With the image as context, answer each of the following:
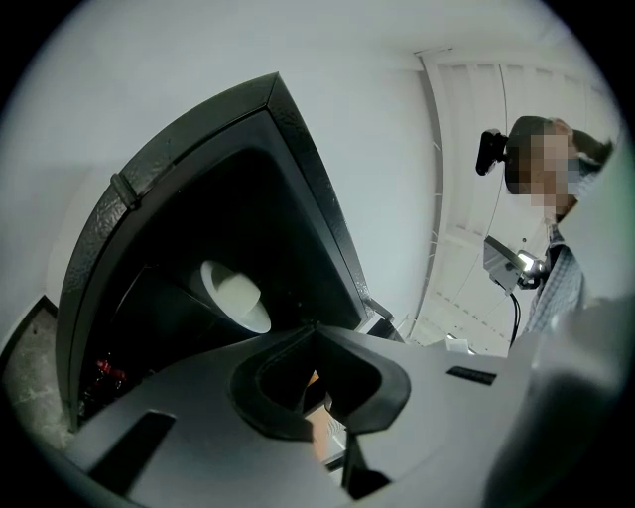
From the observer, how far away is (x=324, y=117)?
1.495 ft

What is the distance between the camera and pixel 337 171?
58.3 cm

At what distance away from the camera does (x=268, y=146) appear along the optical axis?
69 mm
